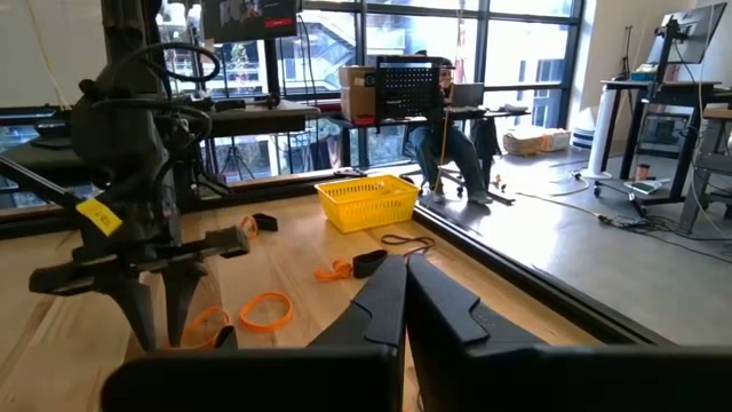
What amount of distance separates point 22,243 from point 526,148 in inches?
187.94

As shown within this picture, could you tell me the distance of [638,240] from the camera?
8.014 ft

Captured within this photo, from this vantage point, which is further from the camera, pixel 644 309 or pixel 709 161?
pixel 709 161

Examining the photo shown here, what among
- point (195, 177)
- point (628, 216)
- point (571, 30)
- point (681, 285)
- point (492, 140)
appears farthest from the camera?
point (571, 30)

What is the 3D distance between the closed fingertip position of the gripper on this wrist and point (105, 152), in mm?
293

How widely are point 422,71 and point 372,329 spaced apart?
8.513 feet

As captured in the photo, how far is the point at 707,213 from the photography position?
9.054 ft

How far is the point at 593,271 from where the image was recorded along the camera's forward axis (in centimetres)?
207.5

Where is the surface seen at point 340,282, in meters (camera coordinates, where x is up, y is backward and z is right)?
(-0.092, -0.456, -0.041)

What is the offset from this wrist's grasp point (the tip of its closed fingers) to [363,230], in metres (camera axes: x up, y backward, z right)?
(-0.020, -0.493, -0.027)

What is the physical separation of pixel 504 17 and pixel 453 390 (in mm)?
4805

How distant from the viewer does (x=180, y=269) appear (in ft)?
1.128

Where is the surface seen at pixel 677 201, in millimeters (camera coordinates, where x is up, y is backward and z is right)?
(37, -2822, 2331)

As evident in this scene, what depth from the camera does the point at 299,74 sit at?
128.24 inches

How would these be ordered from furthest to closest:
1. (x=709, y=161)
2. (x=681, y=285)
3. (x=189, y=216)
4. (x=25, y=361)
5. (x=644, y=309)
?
(x=709, y=161) > (x=681, y=285) > (x=644, y=309) > (x=189, y=216) > (x=25, y=361)

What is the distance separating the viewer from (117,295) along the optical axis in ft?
1.082

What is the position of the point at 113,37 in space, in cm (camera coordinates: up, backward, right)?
(18.9, -40.9, -28.9)

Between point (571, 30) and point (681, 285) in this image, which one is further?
point (571, 30)

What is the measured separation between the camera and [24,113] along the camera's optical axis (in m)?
1.750

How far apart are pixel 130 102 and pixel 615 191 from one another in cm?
390.4

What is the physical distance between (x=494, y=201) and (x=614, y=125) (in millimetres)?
1488

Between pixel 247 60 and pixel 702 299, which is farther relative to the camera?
pixel 247 60

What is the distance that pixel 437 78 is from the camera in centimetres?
253.6

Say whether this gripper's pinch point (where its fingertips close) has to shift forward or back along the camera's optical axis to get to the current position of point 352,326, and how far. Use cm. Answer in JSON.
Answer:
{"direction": "back", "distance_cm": 4.5}

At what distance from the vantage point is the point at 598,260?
2.202 meters

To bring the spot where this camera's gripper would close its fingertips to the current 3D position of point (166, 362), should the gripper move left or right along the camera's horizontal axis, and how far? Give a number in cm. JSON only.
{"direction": "left", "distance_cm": 3.0}

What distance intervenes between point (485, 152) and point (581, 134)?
2.246m
